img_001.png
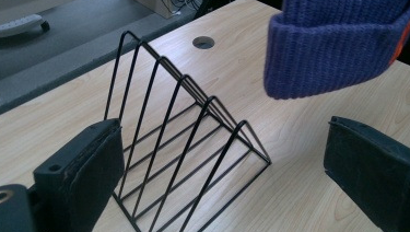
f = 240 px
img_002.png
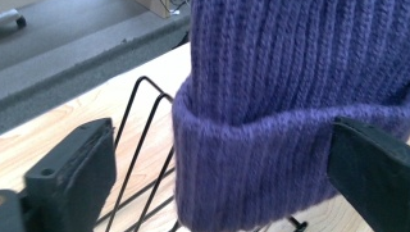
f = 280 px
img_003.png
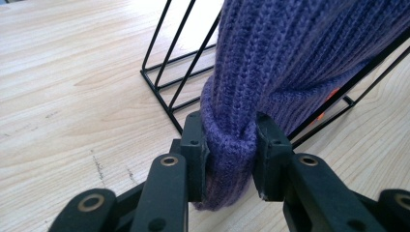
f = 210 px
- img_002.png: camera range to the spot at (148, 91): 45.6 cm
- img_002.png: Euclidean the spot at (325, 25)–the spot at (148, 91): 37.7 cm
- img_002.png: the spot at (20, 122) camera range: 111.6 cm
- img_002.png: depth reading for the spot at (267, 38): 10.0 cm
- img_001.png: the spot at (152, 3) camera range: 171.3 cm
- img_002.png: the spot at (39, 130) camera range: 39.1 cm
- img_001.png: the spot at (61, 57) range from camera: 138.2 cm
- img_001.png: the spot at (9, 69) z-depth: 130.8 cm
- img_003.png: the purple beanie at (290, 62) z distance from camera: 7.4 cm
